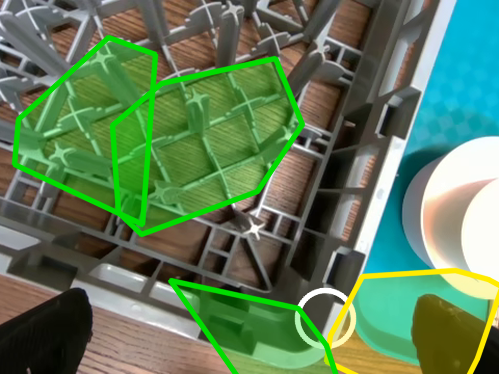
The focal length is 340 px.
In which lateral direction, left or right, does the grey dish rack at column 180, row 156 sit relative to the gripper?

left

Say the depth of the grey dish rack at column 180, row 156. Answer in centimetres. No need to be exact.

Roughly 26 centimeters from the viewpoint.

